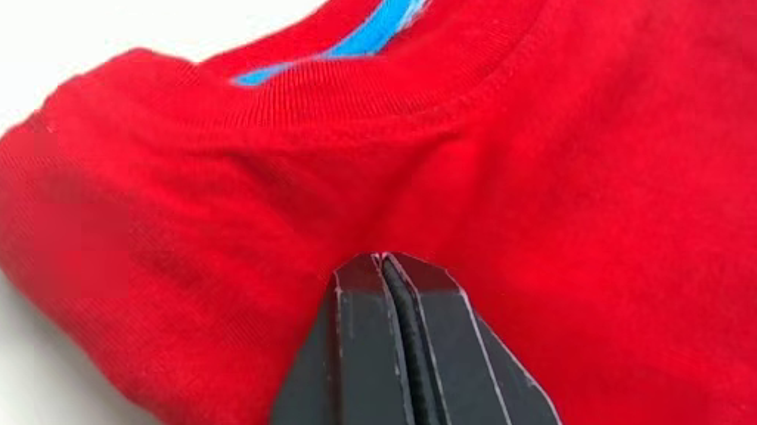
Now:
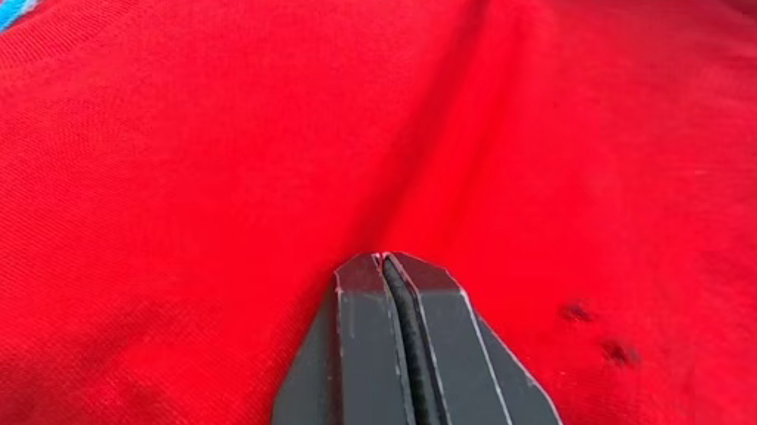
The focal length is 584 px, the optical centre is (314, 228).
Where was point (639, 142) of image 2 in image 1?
out of view
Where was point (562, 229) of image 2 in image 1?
out of view
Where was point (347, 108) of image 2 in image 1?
out of view
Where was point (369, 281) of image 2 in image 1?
on the gripper
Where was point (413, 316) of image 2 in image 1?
on the gripper
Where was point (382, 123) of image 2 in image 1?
out of view
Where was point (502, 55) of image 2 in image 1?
out of view
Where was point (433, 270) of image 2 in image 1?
on the gripper
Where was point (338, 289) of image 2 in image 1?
on the gripper
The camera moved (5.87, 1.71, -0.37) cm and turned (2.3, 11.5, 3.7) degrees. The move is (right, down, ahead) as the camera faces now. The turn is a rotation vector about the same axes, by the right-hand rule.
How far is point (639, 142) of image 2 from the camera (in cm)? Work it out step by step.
Same point in image 1: out of view, so can't triangulate
Depth by eye ≈ 12.6 cm
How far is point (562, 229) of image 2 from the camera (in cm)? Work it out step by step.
Same point in image 1: out of view, so can't triangulate
Depth by eye ≈ 10.4 cm
